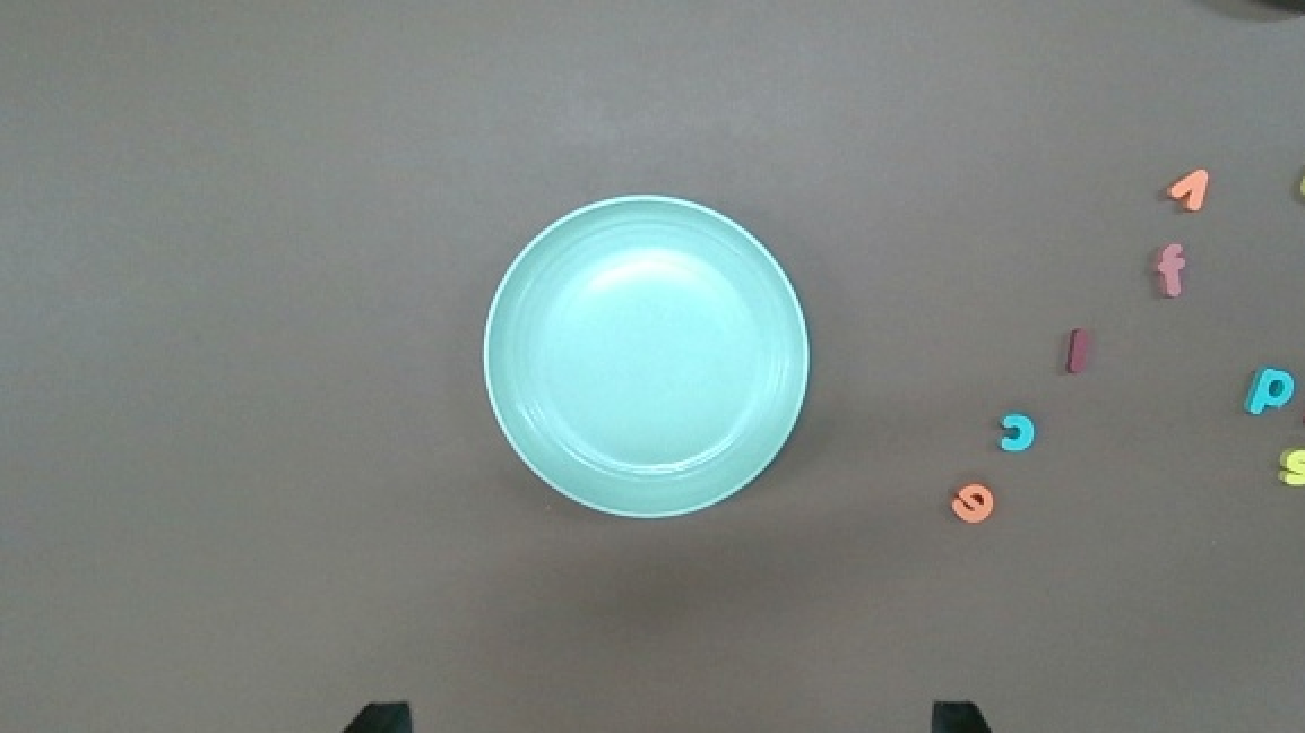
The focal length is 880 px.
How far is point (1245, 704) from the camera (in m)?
0.612
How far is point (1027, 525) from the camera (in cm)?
58.6
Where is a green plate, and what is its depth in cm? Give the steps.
Location: (645, 340)
Edge pixels: (532, 243), (761, 471)
Size in the image = sqrt((761 - 532)^2 + (471 - 243)^2) = 323 px
True size ≈ 19.7 cm
Distance from the camera = focal length * true size / size in the image = 880 * 19.7 / 323 = 53.7 cm
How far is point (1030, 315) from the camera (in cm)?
56.5
